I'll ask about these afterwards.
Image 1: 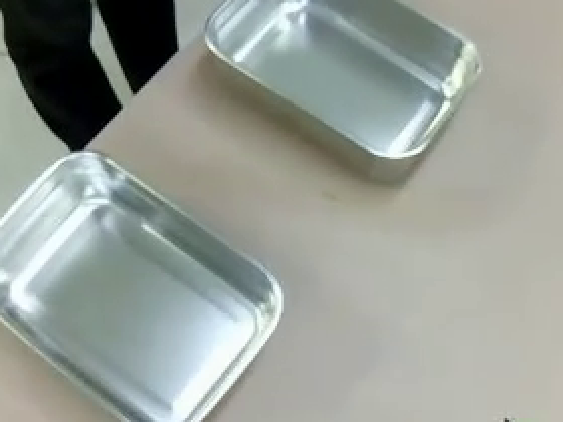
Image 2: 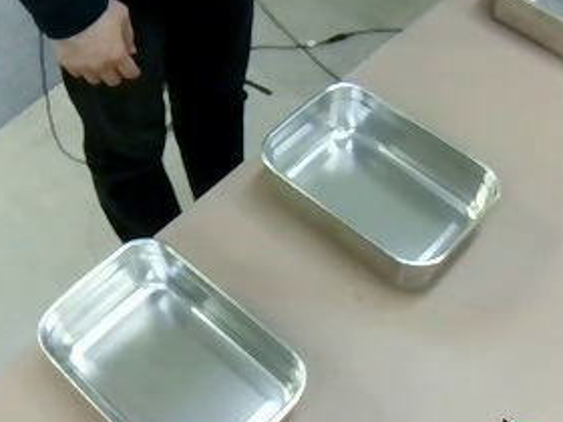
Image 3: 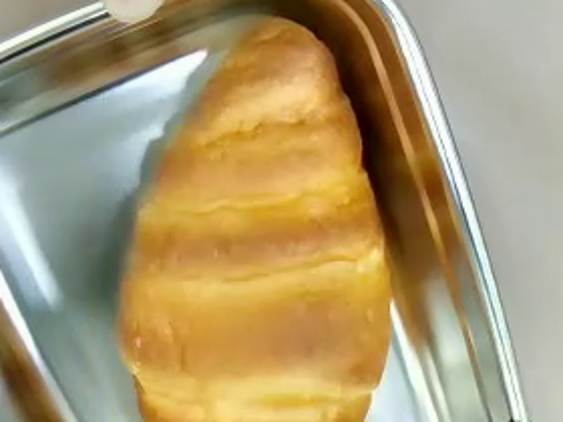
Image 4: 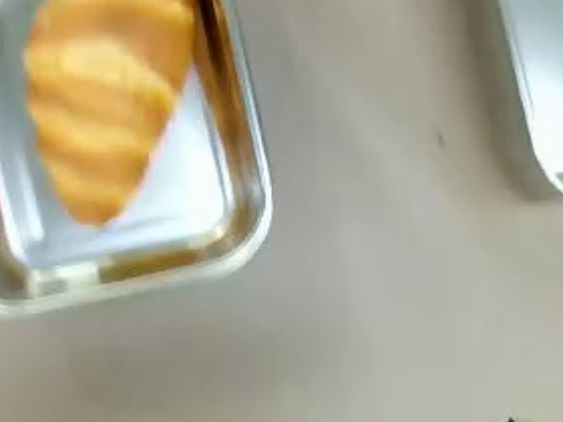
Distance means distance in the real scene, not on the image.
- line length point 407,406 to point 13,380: 18 centimeters
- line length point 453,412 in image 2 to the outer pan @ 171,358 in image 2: 22 centimeters
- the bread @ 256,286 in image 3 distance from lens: 16 centimeters
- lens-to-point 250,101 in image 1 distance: 56 centimeters
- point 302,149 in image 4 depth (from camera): 33 centimeters
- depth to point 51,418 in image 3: 20 centimeters
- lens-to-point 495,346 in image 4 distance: 34 centimeters
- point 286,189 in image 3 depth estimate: 16 centimeters
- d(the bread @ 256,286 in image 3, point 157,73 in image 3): 6 centimeters
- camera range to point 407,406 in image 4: 33 centimeters
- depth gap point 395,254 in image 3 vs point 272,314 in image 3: 4 centimeters
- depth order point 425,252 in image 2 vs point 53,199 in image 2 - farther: point 53,199 in image 2
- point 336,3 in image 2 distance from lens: 215 centimeters
